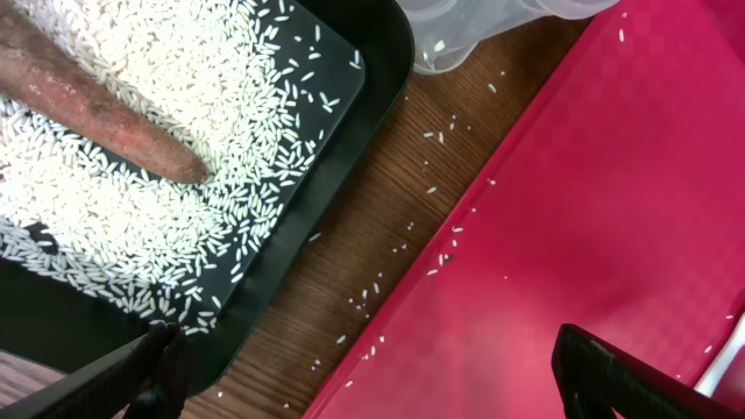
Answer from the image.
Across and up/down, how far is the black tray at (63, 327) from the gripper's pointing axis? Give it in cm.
left: 12.7 centimeters, then down: 3.9 centimeters

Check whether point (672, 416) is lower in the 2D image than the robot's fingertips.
yes

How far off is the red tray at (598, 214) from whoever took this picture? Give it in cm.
24.3 centimeters

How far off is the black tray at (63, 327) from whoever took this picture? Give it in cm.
15.4 centimeters

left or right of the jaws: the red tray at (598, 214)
right

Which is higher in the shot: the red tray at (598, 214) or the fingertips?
the red tray at (598, 214)

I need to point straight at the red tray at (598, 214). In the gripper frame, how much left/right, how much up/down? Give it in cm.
right: 14.6 centimeters, then down: 3.7 centimeters

